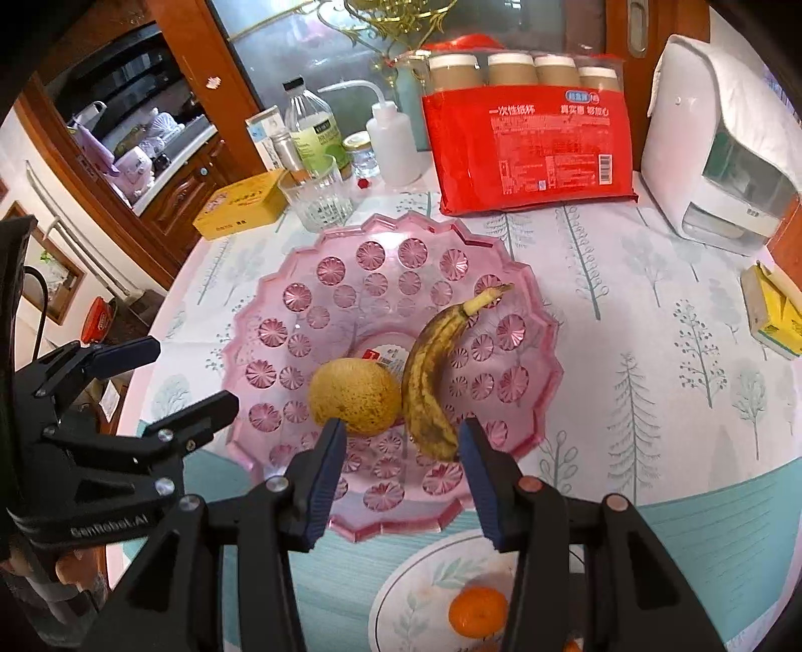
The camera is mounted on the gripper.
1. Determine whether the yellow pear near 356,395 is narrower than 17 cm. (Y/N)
Y.
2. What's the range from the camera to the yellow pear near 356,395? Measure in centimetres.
Maybe 21.1 cm.
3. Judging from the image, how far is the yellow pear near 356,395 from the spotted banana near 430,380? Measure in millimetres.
roughly 60 mm
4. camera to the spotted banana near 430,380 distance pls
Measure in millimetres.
235 mm or so.
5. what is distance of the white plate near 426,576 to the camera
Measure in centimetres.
Maybe 19.7 cm.
